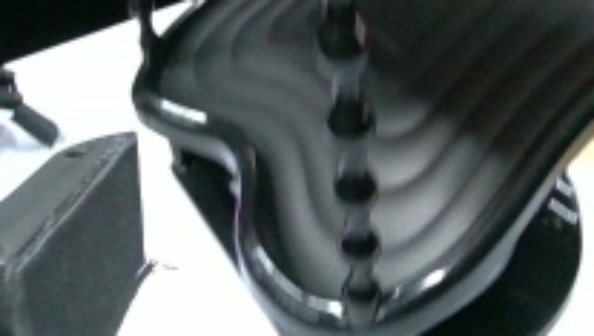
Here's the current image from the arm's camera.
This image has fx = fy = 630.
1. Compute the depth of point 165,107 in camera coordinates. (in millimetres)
371 millimetres
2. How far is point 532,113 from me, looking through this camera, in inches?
10.3 inches
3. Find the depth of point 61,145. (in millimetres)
533 millimetres
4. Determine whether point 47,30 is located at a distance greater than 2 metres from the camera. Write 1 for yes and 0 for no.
0
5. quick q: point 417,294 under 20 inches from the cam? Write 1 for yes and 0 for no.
1
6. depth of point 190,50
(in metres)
0.418 metres
